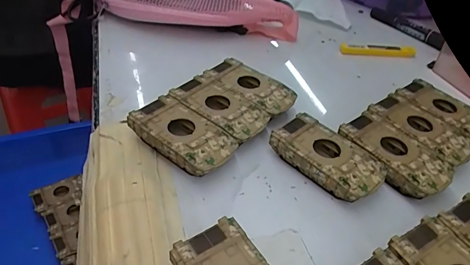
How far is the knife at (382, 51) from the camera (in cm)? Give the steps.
Edge pixels: (339, 48), (416, 52)
True size across the view ~ 10.5 cm
Size in the image = sqrt((416 - 339)**2 + (52 - 48)**2) = 77 px
Focal length ~ 370 px
Distance = focal length * true size / size in the image = 370 * 10.5 / 77 = 50.5 cm
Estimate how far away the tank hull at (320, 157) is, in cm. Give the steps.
Edge pixels: (279, 127), (374, 190)
True size across the view ~ 10.1 cm
Size in the image = sqrt((374 - 279)**2 + (190 - 127)**2) = 114 px
Distance = focal length * true size / size in the image = 370 * 10.1 / 114 = 32.8 cm
